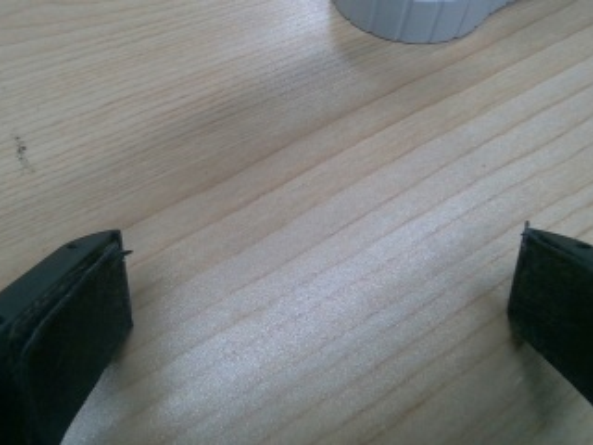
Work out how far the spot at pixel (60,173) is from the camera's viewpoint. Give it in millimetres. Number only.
114
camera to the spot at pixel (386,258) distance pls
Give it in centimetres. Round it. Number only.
11
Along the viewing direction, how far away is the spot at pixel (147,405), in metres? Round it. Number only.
0.09
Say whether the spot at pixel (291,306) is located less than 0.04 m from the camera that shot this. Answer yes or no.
no
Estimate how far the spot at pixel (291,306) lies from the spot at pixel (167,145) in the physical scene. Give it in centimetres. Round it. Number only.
6
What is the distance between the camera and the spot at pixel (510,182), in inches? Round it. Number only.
5
